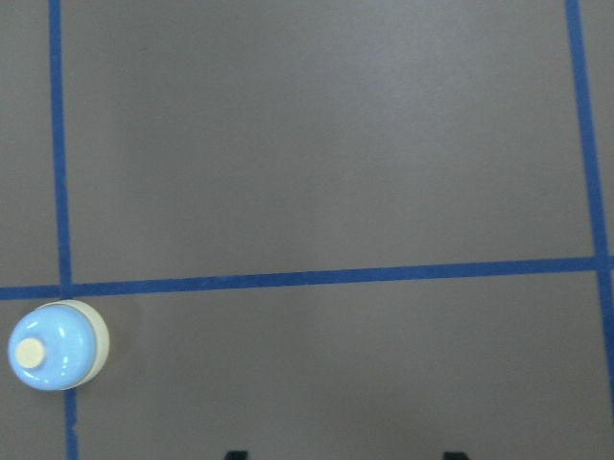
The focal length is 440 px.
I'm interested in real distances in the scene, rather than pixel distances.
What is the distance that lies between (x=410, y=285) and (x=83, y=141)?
275 millimetres

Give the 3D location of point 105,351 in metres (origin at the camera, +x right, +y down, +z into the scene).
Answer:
(-0.151, 0.092, 0.331)

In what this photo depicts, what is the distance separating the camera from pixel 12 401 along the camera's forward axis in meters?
0.340

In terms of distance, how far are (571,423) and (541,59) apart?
0.261 m

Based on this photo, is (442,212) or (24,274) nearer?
(442,212)

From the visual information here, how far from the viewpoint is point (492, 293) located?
317mm

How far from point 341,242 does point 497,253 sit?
0.369 feet

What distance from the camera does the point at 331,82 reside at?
33.5 cm

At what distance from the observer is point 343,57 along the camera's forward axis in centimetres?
33.6

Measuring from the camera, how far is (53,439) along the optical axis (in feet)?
1.103

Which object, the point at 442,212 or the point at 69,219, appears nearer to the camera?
the point at 442,212

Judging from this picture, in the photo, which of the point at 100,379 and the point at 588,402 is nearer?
the point at 588,402

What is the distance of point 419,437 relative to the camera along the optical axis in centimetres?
31.5

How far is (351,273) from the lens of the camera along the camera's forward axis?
326mm

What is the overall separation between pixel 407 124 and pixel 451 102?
0.118 ft

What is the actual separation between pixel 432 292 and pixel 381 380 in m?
0.074

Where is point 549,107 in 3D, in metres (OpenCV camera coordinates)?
(0.176, -0.088, 0.322)

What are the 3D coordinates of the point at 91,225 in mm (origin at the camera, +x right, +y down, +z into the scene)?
(-167, -2, 343)

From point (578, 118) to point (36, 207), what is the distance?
41.5cm

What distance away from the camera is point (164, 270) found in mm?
336

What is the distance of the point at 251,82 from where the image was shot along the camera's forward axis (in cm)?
34.0
